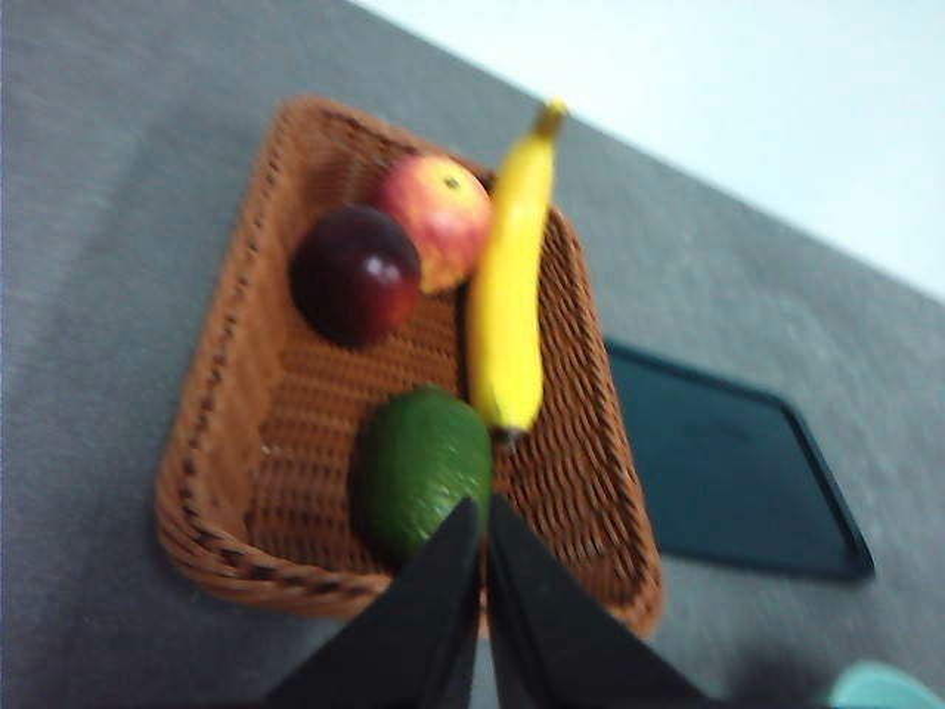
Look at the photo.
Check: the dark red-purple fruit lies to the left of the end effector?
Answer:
yes
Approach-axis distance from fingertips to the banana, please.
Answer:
roughly 0.263 m
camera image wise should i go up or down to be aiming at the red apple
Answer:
up
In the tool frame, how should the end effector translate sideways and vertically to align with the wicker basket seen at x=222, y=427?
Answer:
left: 0.091 m, down: 0.033 m
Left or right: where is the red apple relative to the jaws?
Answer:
left
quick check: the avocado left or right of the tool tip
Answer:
left
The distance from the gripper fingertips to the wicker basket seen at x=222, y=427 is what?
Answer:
roughly 0.141 m
